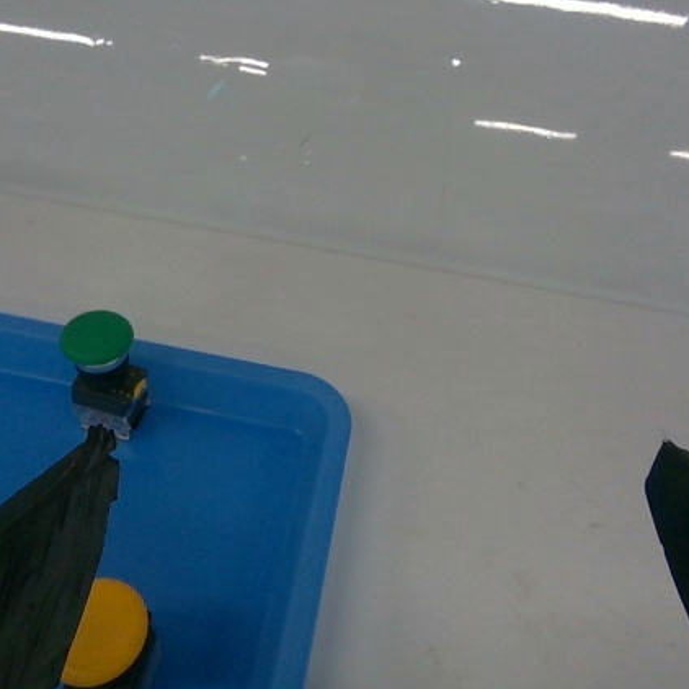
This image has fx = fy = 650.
Prompt: How far laterally do the gripper fingers have to travel to be aligned with the yellow button at <103, 632>?
Response: Around 9.1 cm to the left.

Prompt: does the green button at <100, 366> fall within 21 cm of gripper tips
Response: No

Prompt: For the yellow button at <103, 632>, give the up-or-down offset from the gripper's boresight in the wrist image.
Response: Offset is 15.1 cm down.

Prompt: Is the yellow button at <103, 632> still farther away than 5 cm along the line the tool tip is pointing?
Response: Yes

